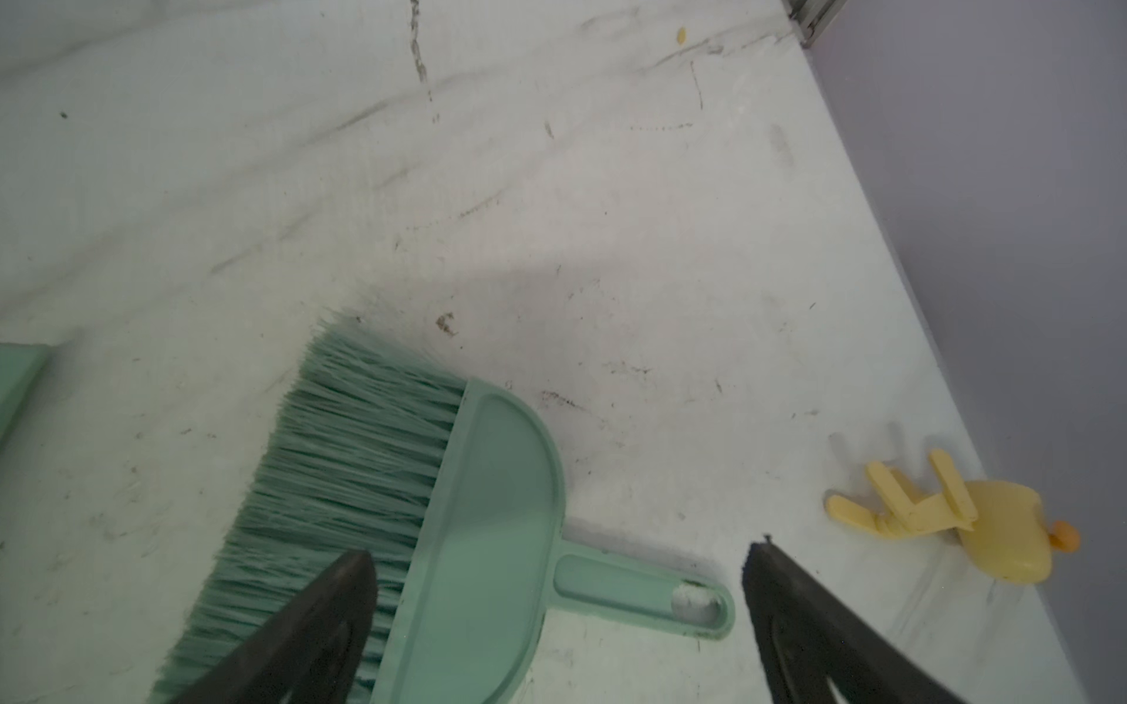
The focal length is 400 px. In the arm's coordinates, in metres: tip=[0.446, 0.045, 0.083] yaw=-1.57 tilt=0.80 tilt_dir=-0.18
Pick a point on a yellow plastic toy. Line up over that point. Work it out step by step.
Yellow plastic toy: pixel (999, 535)
Spot straight below the gripper: (519, 530)
Offset right in the picture ≈ 0.217 m
Offset up in the picture ≈ -0.007 m
Picture right, in the arm's axes = (cos(yaw), sin(yaw)) = (cos(-1.57), sin(-1.57)) = (0.001, -1.000)
Picture up, in the arm's axes = (-sin(yaw), cos(yaw)) = (1.000, 0.001)
Move = offset right * picture right + offset up * picture up = 0.217 * (0.001, -1.000) + (-0.007) * (1.000, 0.001) = (-0.007, -0.217) m
Goal = tip + move = (0.446, 0.045) + (-0.007, -0.217) = (0.439, -0.172) m
Length of the move = sqrt((-0.007)^2 + (-0.217)^2) = 0.217 m
Lined up already (within 0.02 m)? 0.217 >= 0.02, so no
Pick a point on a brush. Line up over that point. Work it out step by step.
Brush: pixel (488, 518)
Spot straight below the gripper: (519, 530)
Offset right in the picture ≈ -0.013 m
Offset up in the picture ≈ 0.004 m
Picture right, in the arm's axes = (cos(yaw), sin(yaw)) = (cos(-1.57), sin(-1.57)) = (0.001, -1.000)
Picture up, in the arm's axes = (-sin(yaw), cos(yaw)) = (1.000, 0.001)
Move = offset right * picture right + offset up * picture up = -0.013 * (0.001, -1.000) + 0.004 * (1.000, 0.001) = (0.004, 0.013) m
Goal = tip + move = (0.446, 0.045) + (0.004, 0.013) = (0.450, 0.058) m
Length of the move = sqrt(0.004^2 + 0.013^2) = 0.014 m
Lined up already (within 0.02 m)? 0.014 < 0.02, so yes
